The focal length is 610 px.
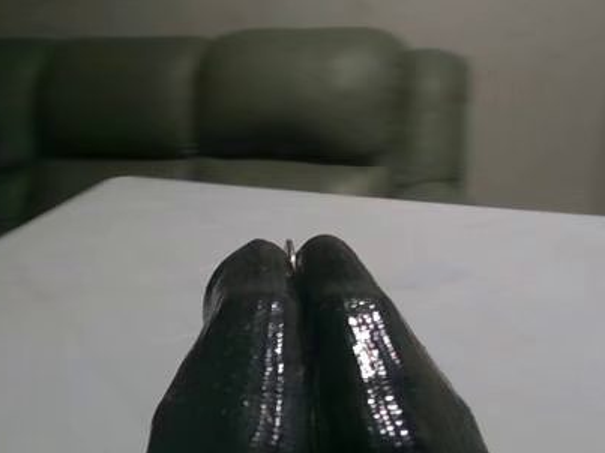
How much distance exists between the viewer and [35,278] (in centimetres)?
50.3

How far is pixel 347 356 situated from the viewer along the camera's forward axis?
68mm

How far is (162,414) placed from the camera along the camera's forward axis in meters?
0.064

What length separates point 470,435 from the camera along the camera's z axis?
6.5 cm

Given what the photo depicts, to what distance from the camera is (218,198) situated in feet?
2.725

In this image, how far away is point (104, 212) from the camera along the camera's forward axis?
78.1cm

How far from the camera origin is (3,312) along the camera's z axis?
440 mm

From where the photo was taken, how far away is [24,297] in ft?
1.519
